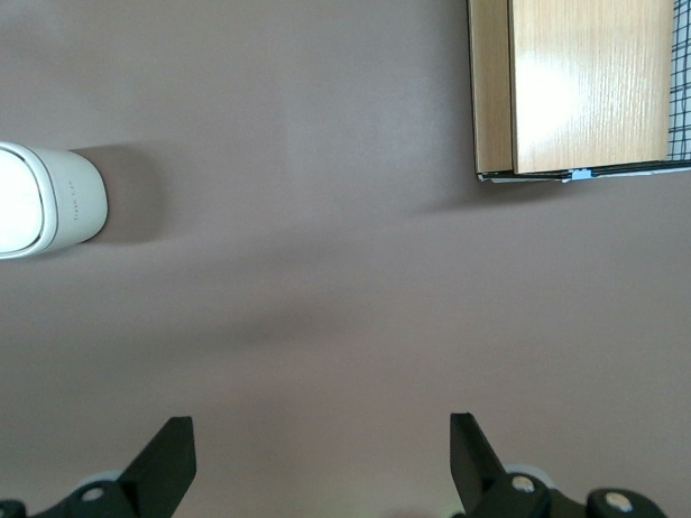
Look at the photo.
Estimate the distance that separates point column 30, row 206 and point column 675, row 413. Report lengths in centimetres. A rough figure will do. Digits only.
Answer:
93
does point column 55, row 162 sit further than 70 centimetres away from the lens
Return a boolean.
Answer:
false
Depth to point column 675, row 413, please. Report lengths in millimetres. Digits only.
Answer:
654
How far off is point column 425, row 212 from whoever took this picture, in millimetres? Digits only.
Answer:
607
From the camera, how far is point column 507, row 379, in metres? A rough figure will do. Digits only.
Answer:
0.65
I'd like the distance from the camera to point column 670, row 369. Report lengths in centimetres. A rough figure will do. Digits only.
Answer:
64
